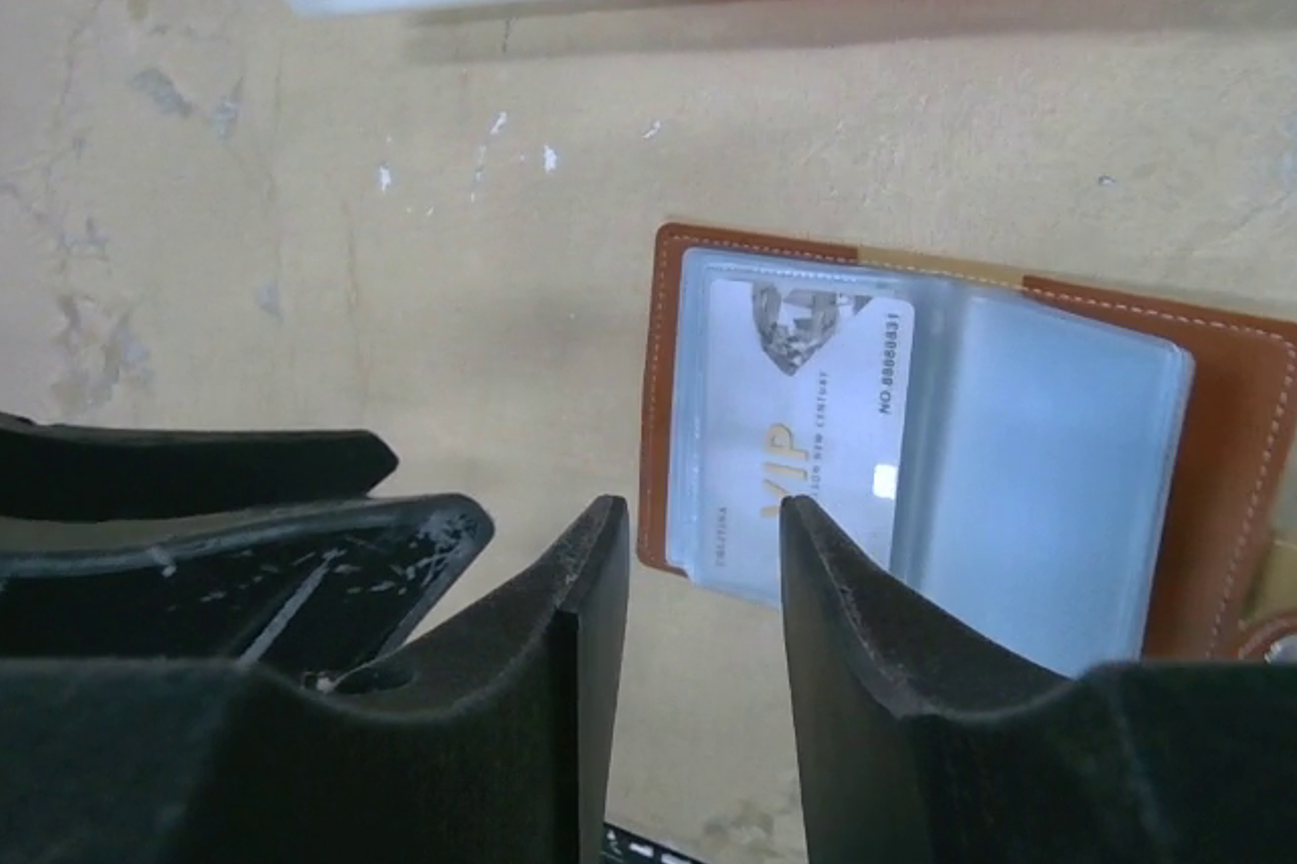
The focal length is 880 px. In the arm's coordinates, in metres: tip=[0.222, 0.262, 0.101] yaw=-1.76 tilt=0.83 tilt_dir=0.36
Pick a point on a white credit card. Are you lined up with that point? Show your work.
White credit card: pixel (806, 338)
Going straight down, the gripper lands at: (868, 424)
Offset right in the image ≈ -0.016 m
Offset up in the image ≈ 0.020 m
Image right, in the arm's axes = (cos(yaw), sin(yaw)) = (cos(-1.76), sin(-1.76)) = (-0.188, -0.982)
Image up, in the arm's axes = (-sin(yaw), cos(yaw)) = (0.982, -0.188)
Move = offset right * image right + offset up * image up = -0.016 * (-0.188, -0.982) + 0.020 * (0.982, -0.188) = (0.023, 0.012) m
Goal = tip + move = (0.222, 0.262) + (0.023, 0.012) = (0.245, 0.274) m
Length of the move = sqrt(0.023^2 + 0.012^2) = 0.026 m
Lined up (within 0.02 m)? 0.026 >= 0.02, so no
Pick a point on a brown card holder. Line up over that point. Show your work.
Brown card holder: pixel (1259, 589)
Going straight down, the gripper lands at: (868, 424)
Offset right in the image ≈ 0.086 m
Offset up in the image ≈ -0.028 m
Image right, in the arm's axes = (cos(yaw), sin(yaw)) = (cos(-1.76), sin(-1.76)) = (-0.188, -0.982)
Image up, in the arm's axes = (-sin(yaw), cos(yaw)) = (0.982, -0.188)
Move = offset right * image right + offset up * image up = 0.086 * (-0.188, -0.982) + (-0.028) * (0.982, -0.188) = (-0.044, -0.079) m
Goal = tip + move = (0.222, 0.262) + (-0.044, -0.079) = (0.178, 0.183) m
Length of the move = sqrt((-0.044)^2 + (-0.079)^2) = 0.090 m
Already lined up (within 0.02 m)? 0.090 >= 0.02, so no
